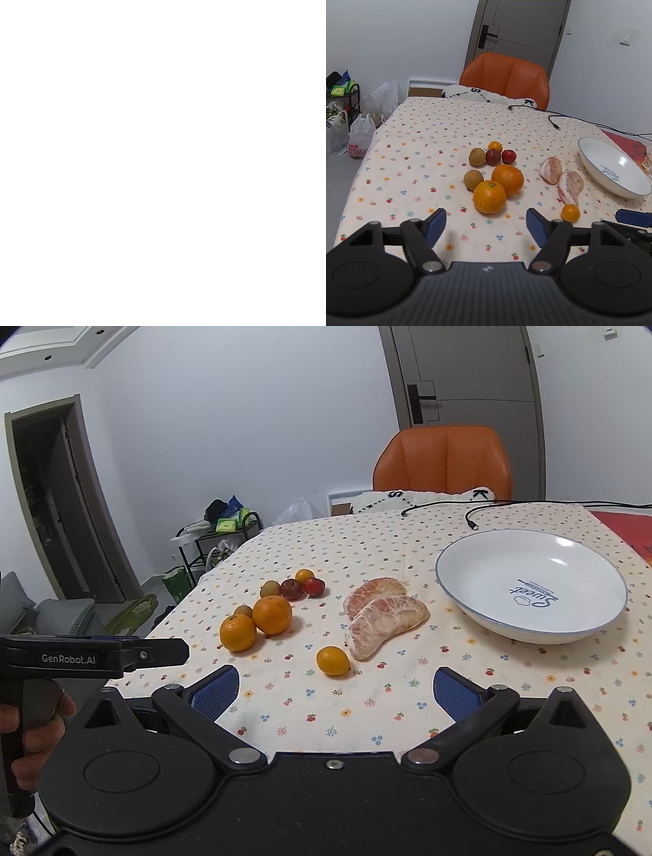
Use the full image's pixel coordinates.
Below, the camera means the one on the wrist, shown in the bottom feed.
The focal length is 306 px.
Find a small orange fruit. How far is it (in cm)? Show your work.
Location: (333, 660)
Opposite edges: (328, 646), (337, 677)
Size in pixels = √((337 - 328)² + (677 - 646)²) = 32 px
Physical size ≈ 2.7 cm
Distance from the camera = focal length × physical size / size in pixels = 306 × 2.7 / 32 = 25.8 cm
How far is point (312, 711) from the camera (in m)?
0.220
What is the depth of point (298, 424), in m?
1.644
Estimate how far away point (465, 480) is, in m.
0.873
